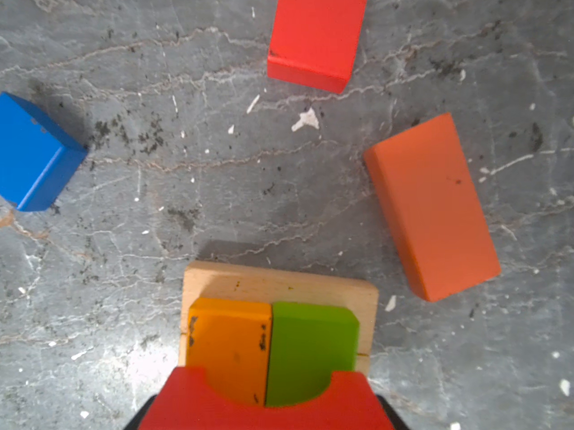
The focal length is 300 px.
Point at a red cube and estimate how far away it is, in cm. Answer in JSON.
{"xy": [315, 29], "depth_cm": 10.5}
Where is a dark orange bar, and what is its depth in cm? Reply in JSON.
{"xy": [432, 204], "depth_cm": 11.1}
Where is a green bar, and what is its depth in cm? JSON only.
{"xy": [309, 345], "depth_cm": 10.2}
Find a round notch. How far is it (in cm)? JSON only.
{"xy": [269, 390], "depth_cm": 10.4}
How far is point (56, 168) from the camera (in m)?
0.115
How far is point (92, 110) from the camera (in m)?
0.124
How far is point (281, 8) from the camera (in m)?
0.105
